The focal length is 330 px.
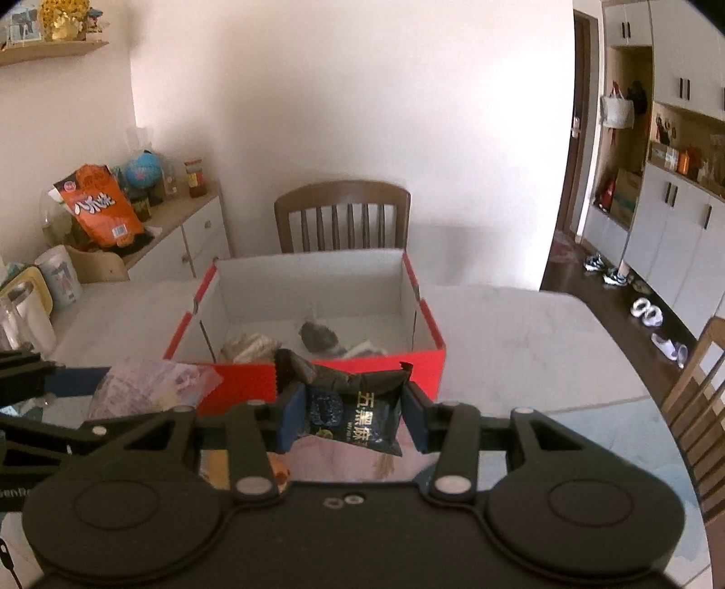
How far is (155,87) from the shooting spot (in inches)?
35.02

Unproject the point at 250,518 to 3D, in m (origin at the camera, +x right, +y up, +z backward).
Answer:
(-0.018, -0.035, -0.047)

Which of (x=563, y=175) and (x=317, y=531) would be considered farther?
(x=563, y=175)

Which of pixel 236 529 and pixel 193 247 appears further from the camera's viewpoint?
pixel 193 247

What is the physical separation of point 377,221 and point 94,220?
90.1cm

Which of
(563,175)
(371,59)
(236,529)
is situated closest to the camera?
(236,529)

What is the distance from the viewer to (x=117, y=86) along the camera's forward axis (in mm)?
794

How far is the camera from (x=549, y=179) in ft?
3.427

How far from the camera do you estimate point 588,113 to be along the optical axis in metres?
1.989

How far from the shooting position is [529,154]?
39.41 inches

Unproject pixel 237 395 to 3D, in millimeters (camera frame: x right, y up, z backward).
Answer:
(-119, -87, -319)

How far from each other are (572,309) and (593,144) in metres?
2.617

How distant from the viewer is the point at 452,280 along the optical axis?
4.348 feet

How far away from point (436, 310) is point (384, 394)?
417mm

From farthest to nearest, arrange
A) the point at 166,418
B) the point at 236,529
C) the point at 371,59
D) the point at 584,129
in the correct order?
1. the point at 584,129
2. the point at 371,59
3. the point at 166,418
4. the point at 236,529

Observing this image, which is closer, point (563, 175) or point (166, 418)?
point (166, 418)

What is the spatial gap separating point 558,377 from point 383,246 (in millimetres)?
882

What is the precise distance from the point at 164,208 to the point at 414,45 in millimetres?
1009

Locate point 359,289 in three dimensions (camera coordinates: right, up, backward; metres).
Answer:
(0.006, 0.030, -0.498)

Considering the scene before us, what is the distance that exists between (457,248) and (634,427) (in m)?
1.010

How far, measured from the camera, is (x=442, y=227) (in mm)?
1197

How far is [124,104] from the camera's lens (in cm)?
86.8

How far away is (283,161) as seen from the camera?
42.64 inches
